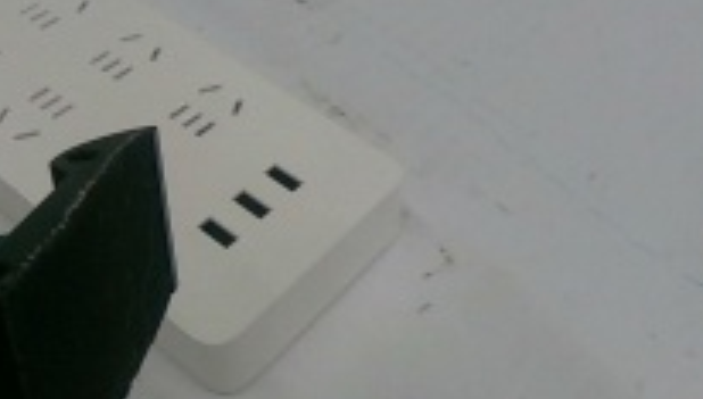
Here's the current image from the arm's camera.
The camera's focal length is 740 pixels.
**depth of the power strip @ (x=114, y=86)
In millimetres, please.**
approximately 259 mm

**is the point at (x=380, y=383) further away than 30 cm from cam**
no

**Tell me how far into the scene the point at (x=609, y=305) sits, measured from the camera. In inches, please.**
approximately 9.4 in

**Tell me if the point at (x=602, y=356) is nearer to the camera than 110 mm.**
no

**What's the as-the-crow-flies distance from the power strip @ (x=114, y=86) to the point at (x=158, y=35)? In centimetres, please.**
approximately 3.0 cm

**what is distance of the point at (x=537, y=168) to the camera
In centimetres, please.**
approximately 27.8 cm

